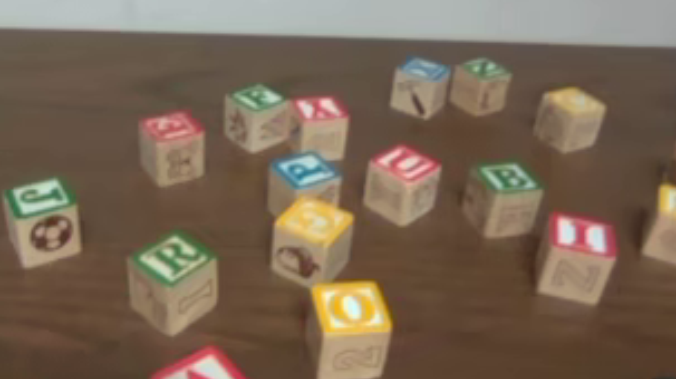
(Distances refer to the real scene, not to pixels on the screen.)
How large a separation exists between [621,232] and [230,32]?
34.9 cm

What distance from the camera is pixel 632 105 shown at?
0.570 metres

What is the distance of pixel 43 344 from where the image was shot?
309mm

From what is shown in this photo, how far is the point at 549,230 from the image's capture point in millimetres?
373

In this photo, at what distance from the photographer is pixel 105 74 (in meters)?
0.526

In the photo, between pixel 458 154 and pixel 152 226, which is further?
pixel 458 154

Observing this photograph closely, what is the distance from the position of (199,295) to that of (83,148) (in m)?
0.164

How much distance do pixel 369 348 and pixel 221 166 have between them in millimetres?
177

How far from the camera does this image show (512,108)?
54.5cm

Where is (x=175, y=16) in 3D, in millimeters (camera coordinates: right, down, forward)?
(-138, -146, 596)

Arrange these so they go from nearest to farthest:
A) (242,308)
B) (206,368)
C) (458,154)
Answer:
(206,368) → (242,308) → (458,154)

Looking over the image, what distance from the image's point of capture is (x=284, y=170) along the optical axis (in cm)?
39.0

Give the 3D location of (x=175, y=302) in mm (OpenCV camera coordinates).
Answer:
(-72, 49, 315)

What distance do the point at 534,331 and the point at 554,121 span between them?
0.188m

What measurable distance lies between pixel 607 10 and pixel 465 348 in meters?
0.424

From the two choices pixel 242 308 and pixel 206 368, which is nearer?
pixel 206 368

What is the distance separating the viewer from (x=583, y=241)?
366 millimetres

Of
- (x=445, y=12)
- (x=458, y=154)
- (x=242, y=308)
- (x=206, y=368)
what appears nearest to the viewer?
(x=206, y=368)

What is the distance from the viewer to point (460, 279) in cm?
37.9

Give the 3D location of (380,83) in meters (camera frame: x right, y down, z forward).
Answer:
(0.031, -0.081, 0.556)

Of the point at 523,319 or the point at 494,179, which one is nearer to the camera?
the point at 523,319

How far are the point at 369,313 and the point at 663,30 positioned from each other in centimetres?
49.6

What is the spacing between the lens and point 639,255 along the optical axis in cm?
41.4
